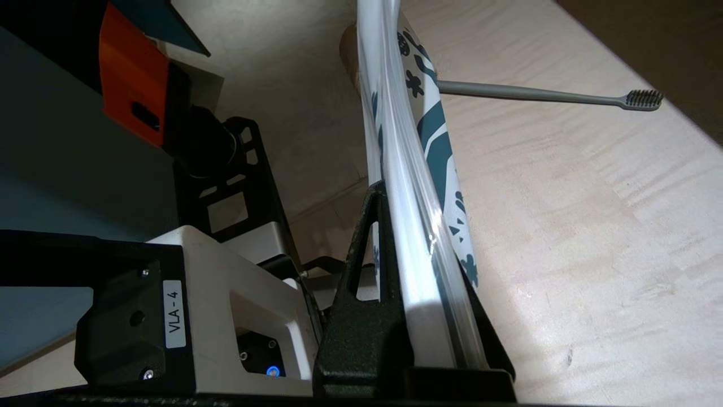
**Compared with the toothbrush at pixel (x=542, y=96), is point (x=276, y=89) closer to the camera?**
No

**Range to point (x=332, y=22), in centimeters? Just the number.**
166.2

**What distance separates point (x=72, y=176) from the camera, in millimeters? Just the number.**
868

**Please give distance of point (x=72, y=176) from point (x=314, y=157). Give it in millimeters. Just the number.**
713

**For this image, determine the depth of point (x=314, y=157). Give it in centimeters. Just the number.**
134.9

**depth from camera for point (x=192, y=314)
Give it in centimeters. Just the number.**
21.3

